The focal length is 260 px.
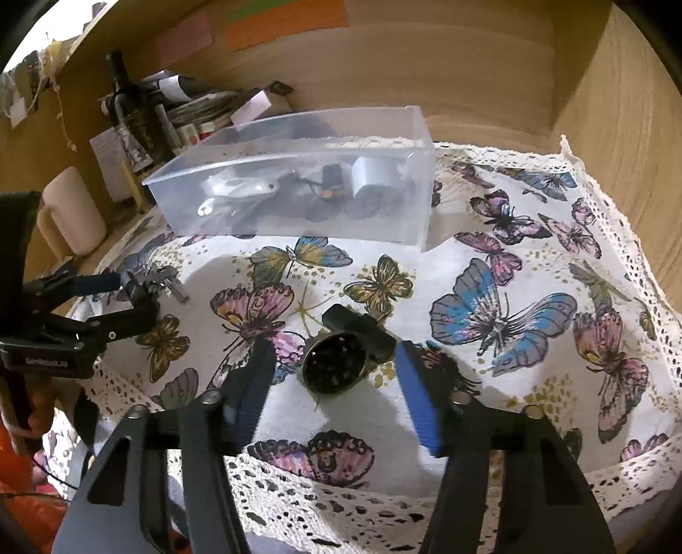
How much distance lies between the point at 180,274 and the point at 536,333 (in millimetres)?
260

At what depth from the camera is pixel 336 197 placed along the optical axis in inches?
6.82

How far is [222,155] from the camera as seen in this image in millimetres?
315

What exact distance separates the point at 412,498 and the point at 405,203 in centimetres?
16.5

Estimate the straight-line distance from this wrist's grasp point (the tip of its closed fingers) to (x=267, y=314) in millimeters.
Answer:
56

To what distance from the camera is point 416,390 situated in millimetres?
83

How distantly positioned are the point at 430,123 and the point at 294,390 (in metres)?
0.402

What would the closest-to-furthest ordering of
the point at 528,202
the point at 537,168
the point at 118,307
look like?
1. the point at 118,307
2. the point at 528,202
3. the point at 537,168

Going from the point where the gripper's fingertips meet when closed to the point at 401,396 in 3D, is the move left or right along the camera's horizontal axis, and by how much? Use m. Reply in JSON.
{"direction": "right", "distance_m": 0.031}

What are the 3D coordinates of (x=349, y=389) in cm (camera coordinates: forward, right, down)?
(12.1, 0.7, 5.2)

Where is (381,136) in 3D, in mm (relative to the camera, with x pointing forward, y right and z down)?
(290, 58, -183)

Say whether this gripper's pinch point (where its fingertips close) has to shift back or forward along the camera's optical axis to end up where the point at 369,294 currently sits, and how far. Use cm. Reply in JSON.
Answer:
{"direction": "forward", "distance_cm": 3.1}

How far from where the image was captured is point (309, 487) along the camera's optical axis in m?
0.088

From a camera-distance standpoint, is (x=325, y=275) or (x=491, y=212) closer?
(x=325, y=275)

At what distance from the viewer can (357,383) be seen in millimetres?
123

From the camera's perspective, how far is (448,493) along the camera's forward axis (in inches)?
1.58

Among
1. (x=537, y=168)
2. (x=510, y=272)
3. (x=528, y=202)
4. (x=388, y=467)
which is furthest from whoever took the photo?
(x=537, y=168)

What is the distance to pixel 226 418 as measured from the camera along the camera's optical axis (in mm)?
64

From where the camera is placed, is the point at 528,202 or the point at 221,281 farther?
the point at 528,202

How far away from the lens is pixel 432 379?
0.083 meters

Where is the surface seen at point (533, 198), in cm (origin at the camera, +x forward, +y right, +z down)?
(21.1, 21.1, -8.9)

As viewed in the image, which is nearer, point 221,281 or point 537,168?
point 221,281

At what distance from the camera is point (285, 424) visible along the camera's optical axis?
0.111m

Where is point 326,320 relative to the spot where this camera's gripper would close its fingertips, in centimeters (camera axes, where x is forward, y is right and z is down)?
(2.1, -0.6, -1.5)

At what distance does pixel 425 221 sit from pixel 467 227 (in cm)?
5.1

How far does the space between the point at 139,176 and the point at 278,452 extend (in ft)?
1.362

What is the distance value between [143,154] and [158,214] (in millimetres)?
104
